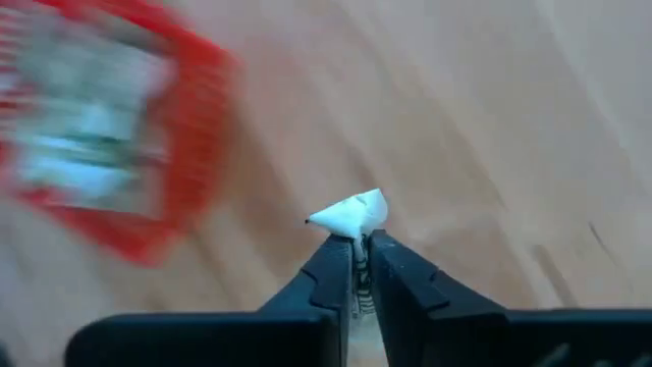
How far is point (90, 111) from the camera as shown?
0.159m

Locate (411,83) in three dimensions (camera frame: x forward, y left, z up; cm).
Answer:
(13.8, -3.3, 4.2)

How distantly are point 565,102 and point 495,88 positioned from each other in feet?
0.082

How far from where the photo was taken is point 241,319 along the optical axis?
35 millimetres

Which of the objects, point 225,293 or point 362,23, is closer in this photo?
point 362,23

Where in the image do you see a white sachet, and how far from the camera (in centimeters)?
[350,213], 10.4 centimeters

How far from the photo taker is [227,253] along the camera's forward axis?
7.54 inches

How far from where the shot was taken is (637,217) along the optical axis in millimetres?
122

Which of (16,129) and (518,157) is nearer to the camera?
(518,157)

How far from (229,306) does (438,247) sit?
0.130m

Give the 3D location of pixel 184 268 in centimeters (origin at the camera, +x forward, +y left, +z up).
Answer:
(20.6, 9.1, -5.3)

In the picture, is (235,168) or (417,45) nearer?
(417,45)

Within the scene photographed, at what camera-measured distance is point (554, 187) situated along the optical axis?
5.08 inches

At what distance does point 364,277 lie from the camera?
0.099 metres

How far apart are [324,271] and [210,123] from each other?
0.127 meters

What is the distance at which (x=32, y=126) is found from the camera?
0.159 m

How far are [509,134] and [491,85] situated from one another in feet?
0.067

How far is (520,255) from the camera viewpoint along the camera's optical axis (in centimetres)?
13.9
